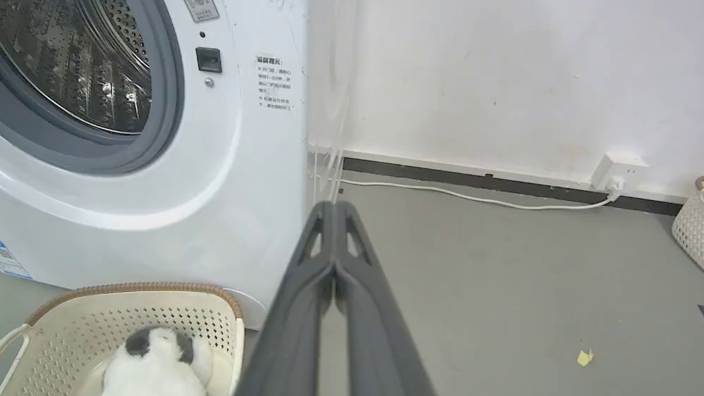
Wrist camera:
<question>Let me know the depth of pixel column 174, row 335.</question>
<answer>Roughly 0.503 m.</answer>
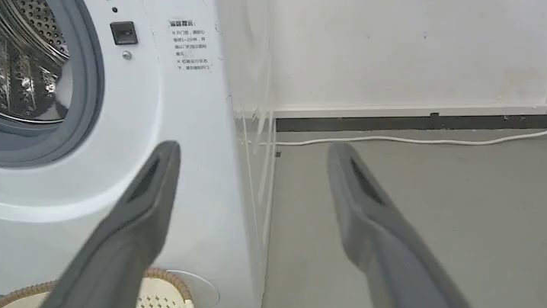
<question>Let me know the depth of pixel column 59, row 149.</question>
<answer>Roughly 0.429 m.</answer>
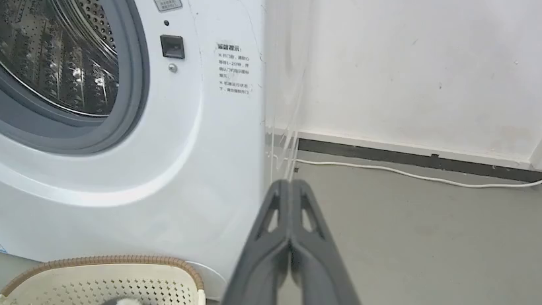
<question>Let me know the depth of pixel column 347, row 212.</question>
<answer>Roughly 0.799 m.</answer>
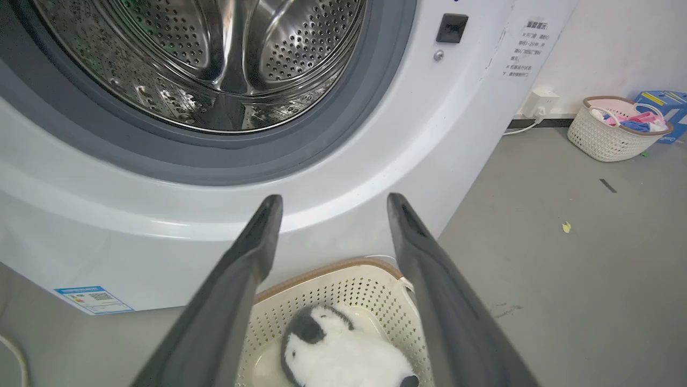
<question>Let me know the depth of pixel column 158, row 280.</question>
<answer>Roughly 0.391 m.</answer>
